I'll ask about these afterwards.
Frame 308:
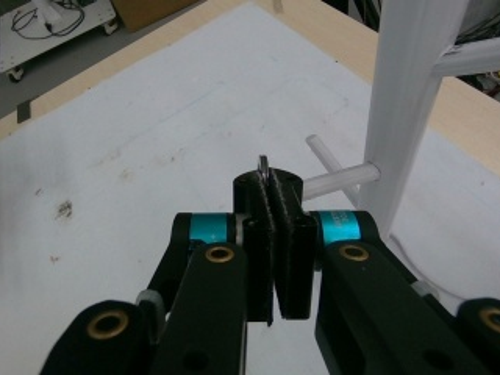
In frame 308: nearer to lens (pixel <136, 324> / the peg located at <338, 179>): pixel <136, 324>
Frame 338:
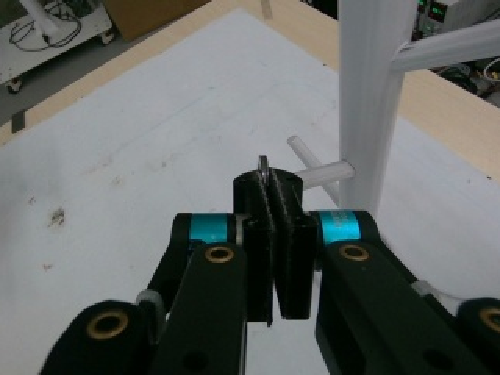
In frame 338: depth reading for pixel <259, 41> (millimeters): 426
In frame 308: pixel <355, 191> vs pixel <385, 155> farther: pixel <355, 191>
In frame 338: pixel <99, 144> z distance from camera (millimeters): 394
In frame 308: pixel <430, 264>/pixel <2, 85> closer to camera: pixel <430, 264>
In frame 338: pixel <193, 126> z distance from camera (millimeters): 374
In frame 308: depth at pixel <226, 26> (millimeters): 457
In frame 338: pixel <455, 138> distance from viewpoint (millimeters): 316
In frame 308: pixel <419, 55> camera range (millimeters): 93
